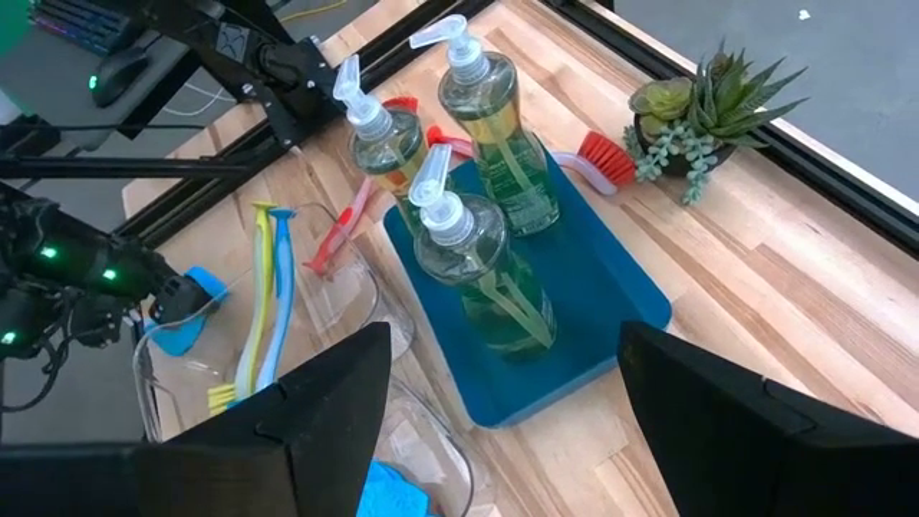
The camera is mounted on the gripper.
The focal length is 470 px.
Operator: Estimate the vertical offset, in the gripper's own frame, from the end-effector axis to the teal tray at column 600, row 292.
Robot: 5.3 in down.
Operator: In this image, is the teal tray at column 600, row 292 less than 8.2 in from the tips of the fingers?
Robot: Nope.
